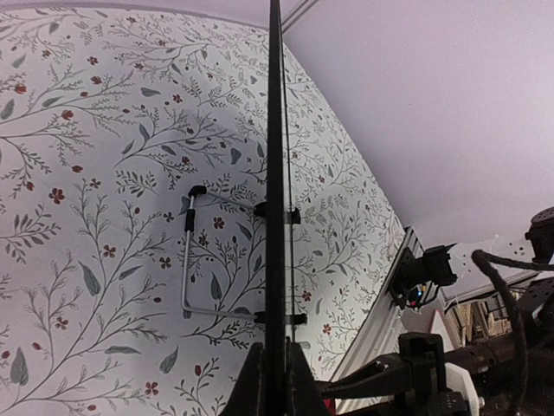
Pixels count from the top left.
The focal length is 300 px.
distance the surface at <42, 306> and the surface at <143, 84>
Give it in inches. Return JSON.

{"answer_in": 12.6}

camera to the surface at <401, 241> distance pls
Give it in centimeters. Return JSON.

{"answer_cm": 73.3}

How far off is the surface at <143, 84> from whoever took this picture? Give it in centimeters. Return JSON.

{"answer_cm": 37.4}

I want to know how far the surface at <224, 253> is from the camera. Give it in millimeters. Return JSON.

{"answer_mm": 354}

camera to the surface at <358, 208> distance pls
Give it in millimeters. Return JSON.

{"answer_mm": 636}

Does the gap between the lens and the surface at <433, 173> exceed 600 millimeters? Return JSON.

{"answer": true}

